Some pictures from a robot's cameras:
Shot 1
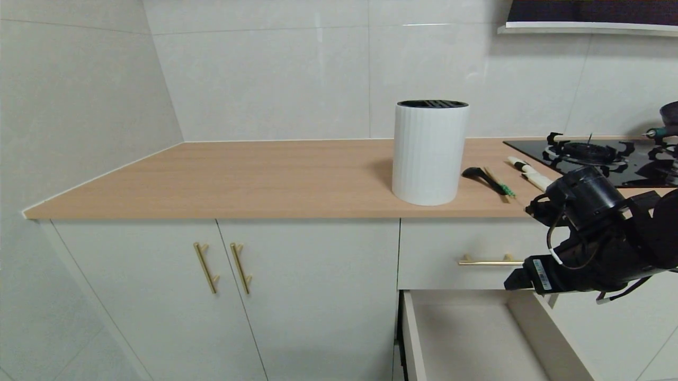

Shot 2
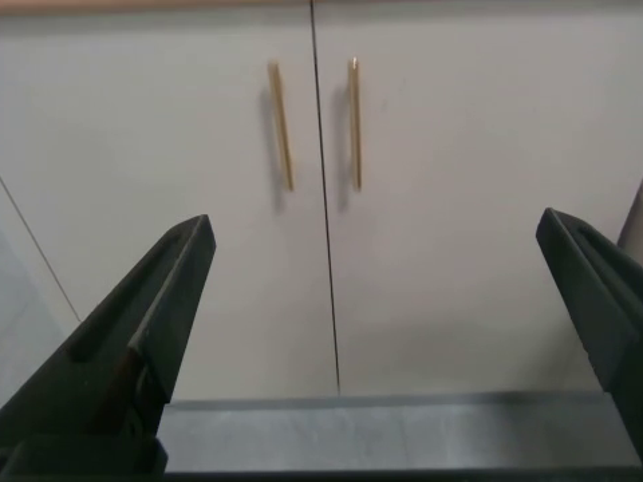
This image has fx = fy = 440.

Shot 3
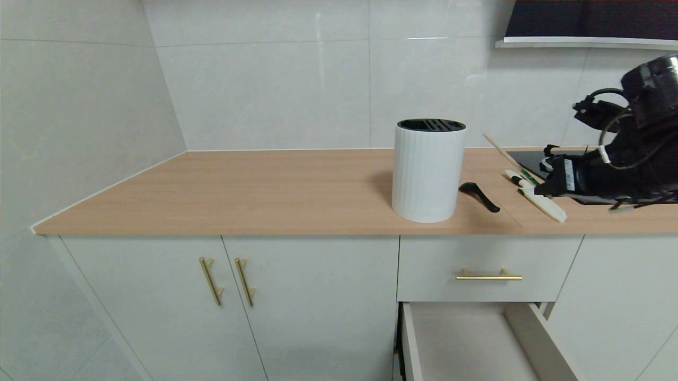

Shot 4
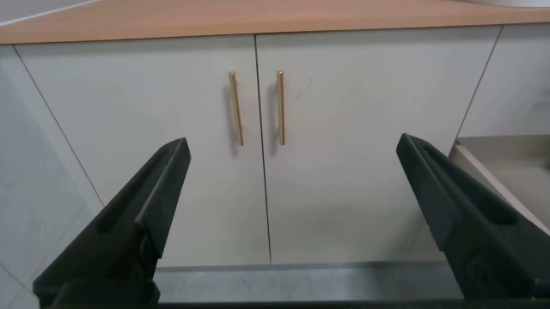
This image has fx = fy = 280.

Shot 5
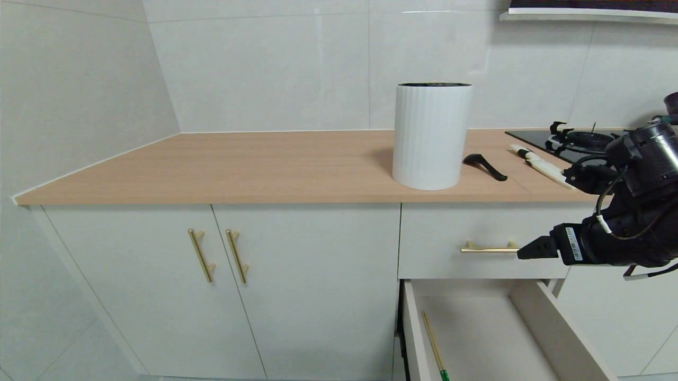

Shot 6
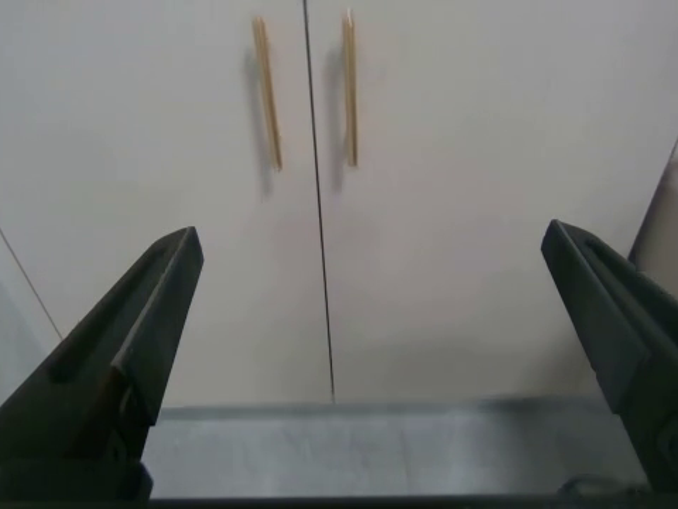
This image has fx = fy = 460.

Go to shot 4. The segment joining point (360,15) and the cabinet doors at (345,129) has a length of 20.2 cm.
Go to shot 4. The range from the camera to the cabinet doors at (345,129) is 55.0 cm.
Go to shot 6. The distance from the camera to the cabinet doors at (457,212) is 55.4 cm.
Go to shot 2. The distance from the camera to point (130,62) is 45.4 cm.
